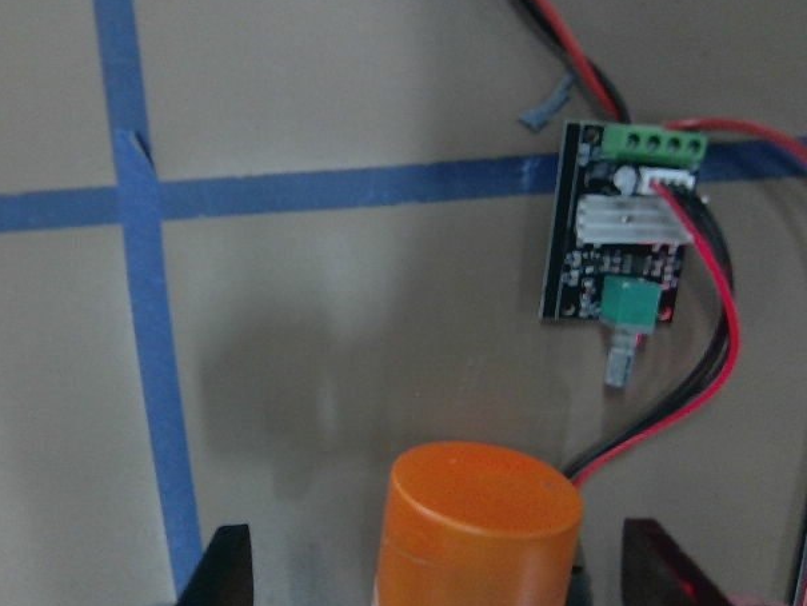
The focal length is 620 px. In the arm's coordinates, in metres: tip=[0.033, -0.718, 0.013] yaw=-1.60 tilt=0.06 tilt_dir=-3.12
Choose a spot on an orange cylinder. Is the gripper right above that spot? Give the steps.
Orange cylinder: at (482, 522)
Going straight down, the gripper lands at: (431, 536)
Offset right in the picture ≈ 0.008 m
Offset up in the picture ≈ 0.017 m
Picture right, in the arm's axes = (cos(yaw), sin(yaw)) = (cos(-1.60), sin(-1.60)) = (-0.029, -1.000)
Picture up, in the arm's axes = (-sin(yaw), cos(yaw)) = (1.000, -0.029)
Move = offset right · picture right + offset up · picture up = 0.008 · (-0.029, -1.000) + 0.017 · (1.000, -0.029) = (0.017, -0.008) m
Goal = tip + move = (0.033, -0.718) + (0.017, -0.008) = (0.050, -0.726) m
Distance to move = √(0.017² + (-0.008)²) = 0.019 m
Lined up (within 0.02 m)? 0.019 < 0.02, so yes
